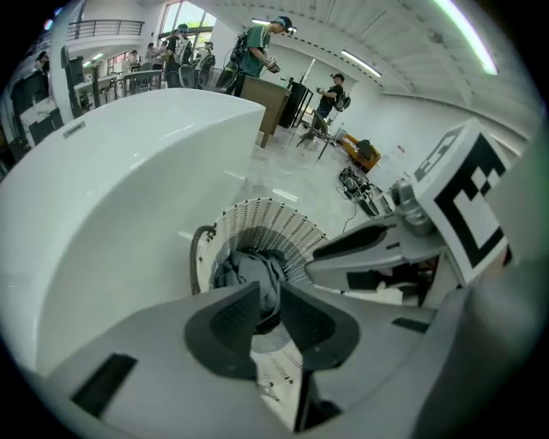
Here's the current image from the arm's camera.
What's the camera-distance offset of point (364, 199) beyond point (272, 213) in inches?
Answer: About 40.7 in.
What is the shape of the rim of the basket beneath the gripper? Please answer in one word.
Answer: Round
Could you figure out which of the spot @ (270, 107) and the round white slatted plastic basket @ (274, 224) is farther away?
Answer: The spot @ (270, 107).
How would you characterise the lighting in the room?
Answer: Bright, with ceiling strip lights and window light
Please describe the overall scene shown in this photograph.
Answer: A gripper is positioned above a pale, perforated basket containing dark fabric, beside a large, smooth white surface. In the background, several people stand in a bright indoor space with white walls, a shiny floor and various pieces of furniture and equipment.
